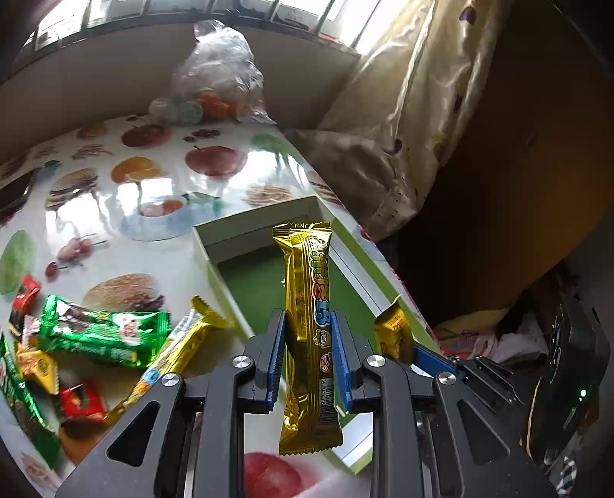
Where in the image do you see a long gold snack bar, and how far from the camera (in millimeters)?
[307,291], 116 millimeters

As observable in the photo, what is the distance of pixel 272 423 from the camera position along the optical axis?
15.3cm

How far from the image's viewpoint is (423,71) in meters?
0.391

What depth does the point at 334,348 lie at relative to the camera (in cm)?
9.8

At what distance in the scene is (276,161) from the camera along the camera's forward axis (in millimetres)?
348

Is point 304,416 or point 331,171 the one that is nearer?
point 304,416

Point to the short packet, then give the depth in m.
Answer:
[393,331], 0.151 m

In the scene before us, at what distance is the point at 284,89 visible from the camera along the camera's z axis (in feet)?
1.619

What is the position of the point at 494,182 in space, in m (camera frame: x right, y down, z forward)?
(0.582, -0.232, 0.524)

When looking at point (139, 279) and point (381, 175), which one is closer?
point (139, 279)

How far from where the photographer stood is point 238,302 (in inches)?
7.93

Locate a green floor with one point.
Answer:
(253,280)

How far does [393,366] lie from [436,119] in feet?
2.040

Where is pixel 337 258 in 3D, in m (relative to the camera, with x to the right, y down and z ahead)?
(0.037, 0.001, 0.271)

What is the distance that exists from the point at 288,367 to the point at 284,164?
0.315 metres

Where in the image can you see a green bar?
(104, 333)

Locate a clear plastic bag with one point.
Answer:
[219,77]

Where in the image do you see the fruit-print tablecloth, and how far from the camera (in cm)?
(161, 184), 24.7 cm

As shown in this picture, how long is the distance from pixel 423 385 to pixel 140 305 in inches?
8.26

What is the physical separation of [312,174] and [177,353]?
315 millimetres

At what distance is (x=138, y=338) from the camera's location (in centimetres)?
13.9

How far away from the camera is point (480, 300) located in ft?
2.335

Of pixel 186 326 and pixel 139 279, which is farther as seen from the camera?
pixel 139 279
